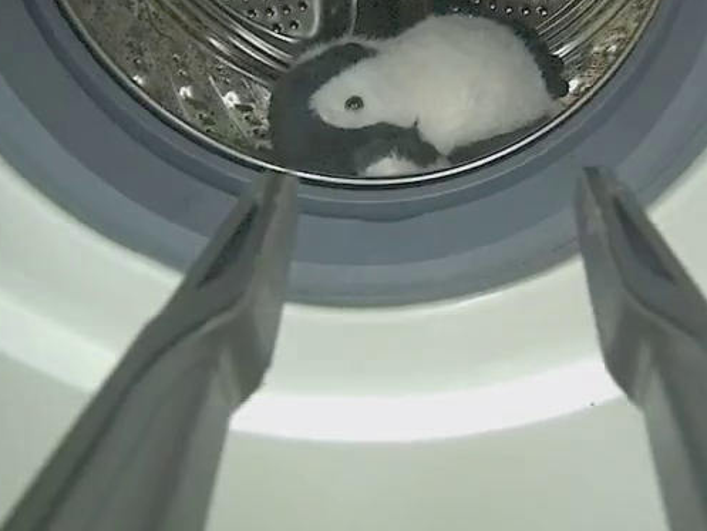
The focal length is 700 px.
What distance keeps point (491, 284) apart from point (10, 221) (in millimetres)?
227

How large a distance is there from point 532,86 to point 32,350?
1.146ft

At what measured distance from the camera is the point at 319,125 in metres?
0.474

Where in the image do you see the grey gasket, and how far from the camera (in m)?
(17,96), 0.301 m

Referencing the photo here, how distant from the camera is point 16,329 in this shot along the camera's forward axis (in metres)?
0.379

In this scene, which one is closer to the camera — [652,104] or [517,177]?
[652,104]

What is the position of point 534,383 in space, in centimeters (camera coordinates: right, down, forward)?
(9.6, 6.3, 37.8)

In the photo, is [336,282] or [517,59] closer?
[336,282]

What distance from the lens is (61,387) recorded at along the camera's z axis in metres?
0.390

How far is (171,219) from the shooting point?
0.341 m

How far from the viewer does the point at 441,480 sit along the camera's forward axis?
42.1cm

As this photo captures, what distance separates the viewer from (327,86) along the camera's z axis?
0.476 meters

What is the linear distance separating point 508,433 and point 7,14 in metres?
0.315

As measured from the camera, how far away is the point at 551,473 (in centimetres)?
41.0

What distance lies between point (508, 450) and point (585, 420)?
47 millimetres

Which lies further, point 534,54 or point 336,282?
point 534,54

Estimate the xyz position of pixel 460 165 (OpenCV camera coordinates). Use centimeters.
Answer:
(6.1, -5.7, 39.9)

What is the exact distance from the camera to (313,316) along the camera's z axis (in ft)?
1.218
